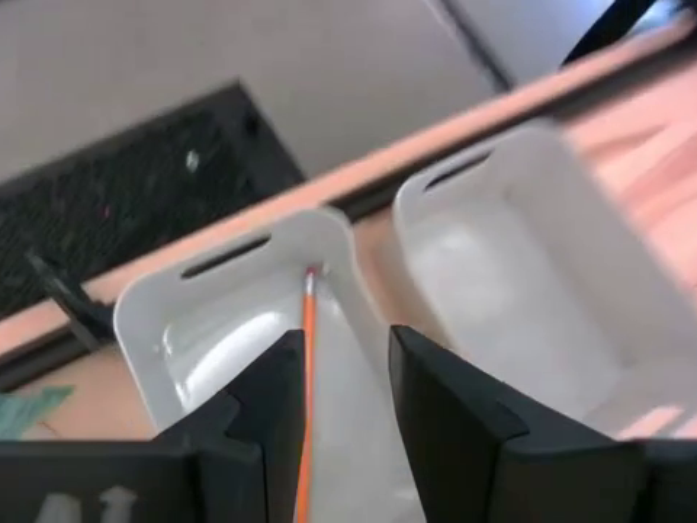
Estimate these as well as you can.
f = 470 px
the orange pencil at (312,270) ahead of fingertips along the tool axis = 21.8 centimetres
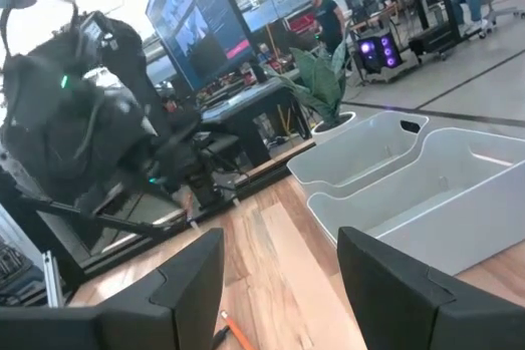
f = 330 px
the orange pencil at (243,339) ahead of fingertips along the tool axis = 17.9 centimetres
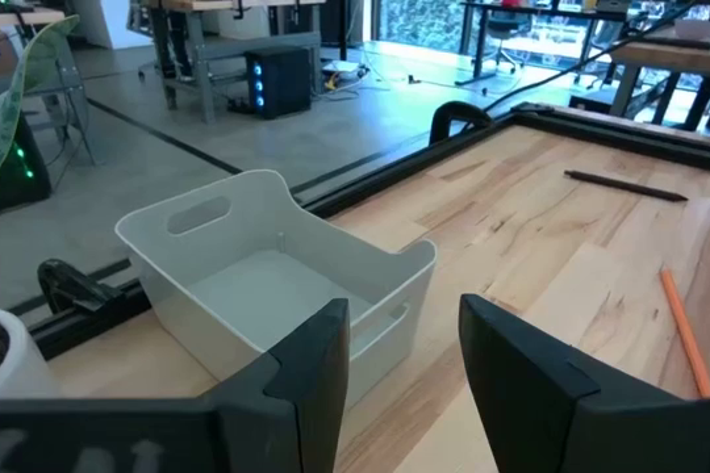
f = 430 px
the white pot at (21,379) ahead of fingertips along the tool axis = 6.7 centimetres
